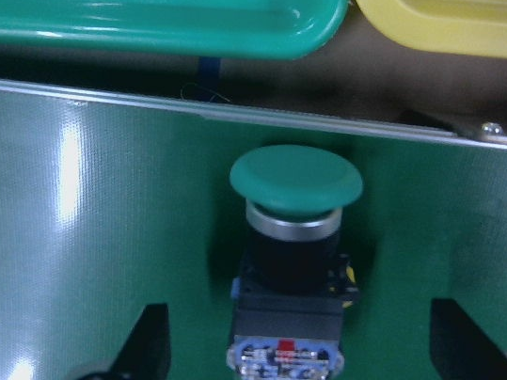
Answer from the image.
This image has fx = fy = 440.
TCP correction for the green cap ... left by 3 millimeters; up by 53 millimeters
